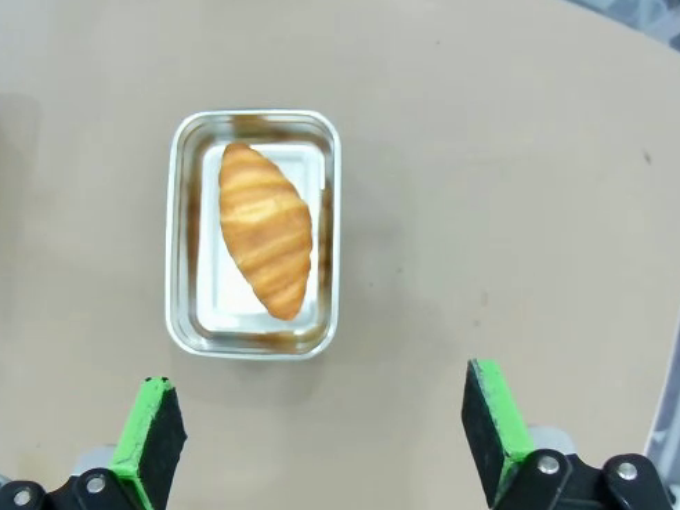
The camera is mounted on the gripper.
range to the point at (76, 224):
16.1 in
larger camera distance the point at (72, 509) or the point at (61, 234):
the point at (61, 234)
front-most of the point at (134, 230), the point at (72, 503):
the point at (72, 503)
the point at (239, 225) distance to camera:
14.4 in
